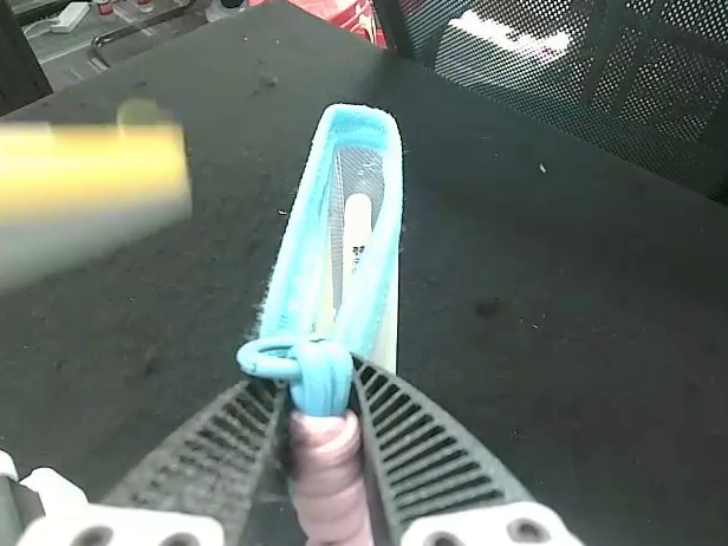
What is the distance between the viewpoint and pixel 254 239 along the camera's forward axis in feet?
1.422

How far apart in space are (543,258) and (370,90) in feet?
0.829

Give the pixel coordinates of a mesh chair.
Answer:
[600,73]

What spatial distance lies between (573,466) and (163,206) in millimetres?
374

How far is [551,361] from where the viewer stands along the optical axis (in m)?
0.352

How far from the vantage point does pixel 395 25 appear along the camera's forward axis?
601 mm

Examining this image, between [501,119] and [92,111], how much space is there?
1.372ft

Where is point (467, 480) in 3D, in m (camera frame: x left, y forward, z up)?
(-0.017, 0.088, -0.034)

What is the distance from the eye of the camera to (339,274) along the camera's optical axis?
0.503 feet

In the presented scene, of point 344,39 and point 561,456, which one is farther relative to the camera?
point 344,39

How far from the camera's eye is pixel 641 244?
1.316 feet

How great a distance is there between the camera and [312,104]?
0.531 metres

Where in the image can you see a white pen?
(355, 234)

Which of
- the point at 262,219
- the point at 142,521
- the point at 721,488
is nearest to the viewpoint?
the point at 142,521

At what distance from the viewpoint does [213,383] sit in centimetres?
36.1

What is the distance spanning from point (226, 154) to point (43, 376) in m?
0.241

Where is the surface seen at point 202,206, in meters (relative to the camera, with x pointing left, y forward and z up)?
(0.139, 0.461, 0.058)

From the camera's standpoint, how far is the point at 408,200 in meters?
0.444

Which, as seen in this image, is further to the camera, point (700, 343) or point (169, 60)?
point (169, 60)
